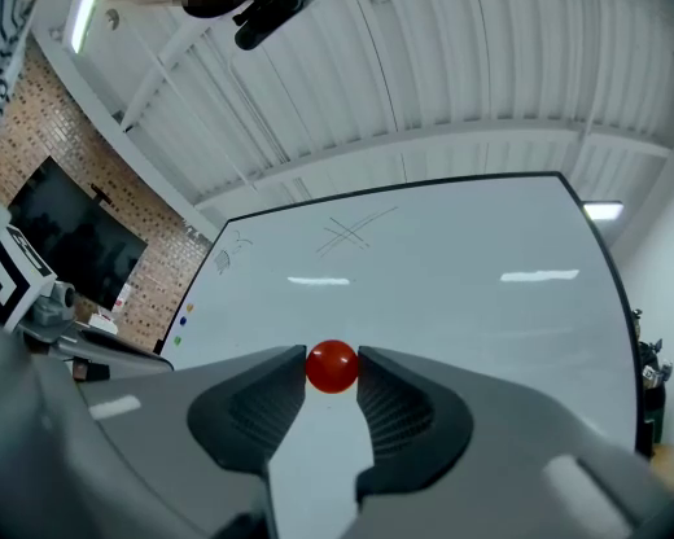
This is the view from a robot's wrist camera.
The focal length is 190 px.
Camera distance of the point at column 297, row 201?
=> It's roughly 87.3 inches from the lens.
Camera distance of the whiteboard at column 463, row 266?
=> It's roughly 12.8 inches from the lens.
Camera distance of the red magnet at column 333, row 366?
=> It's roughly 4.1 inches from the lens.
Camera distance of the point at column 210, row 237?
=> It's roughly 101.3 inches from the lens.
Camera distance of the point at column 197, row 179?
=> It's roughly 79.9 inches from the lens.
Camera distance of the point at column 419, row 182?
=> It's roughly 18.7 inches from the lens.
